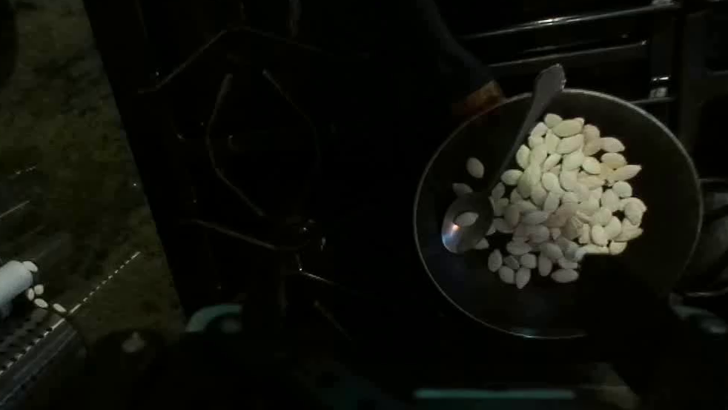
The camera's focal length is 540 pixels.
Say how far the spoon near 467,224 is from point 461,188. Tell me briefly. Straight-line distance, the spoon near 467,224 to point 461,188: 3.1 centimetres.
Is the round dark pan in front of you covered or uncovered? uncovered
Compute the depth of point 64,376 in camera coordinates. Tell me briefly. In camera coordinates, point 64,376 has a depth of 67.3 centimetres.
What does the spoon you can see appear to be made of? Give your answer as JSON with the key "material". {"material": "metal"}
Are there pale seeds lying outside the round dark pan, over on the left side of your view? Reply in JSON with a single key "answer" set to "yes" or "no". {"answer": "yes"}
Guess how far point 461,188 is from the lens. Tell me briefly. The depth of point 461,188 is 45.5 centimetres.
